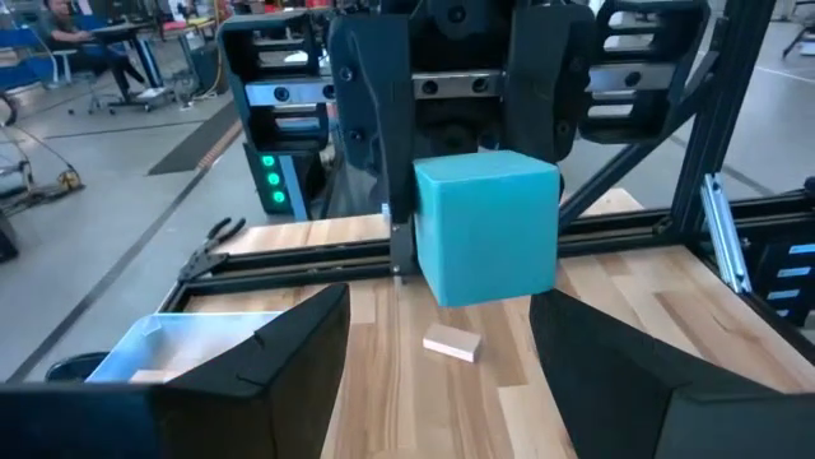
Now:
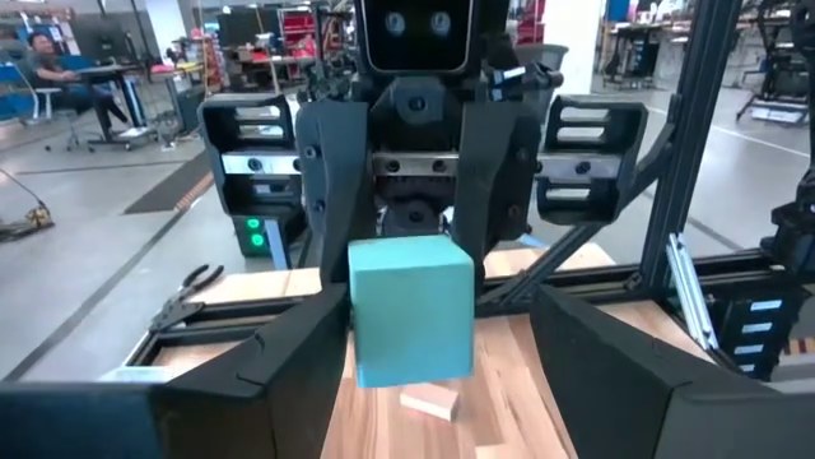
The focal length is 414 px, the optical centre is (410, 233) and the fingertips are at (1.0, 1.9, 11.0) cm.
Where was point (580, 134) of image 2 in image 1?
[627, 44]
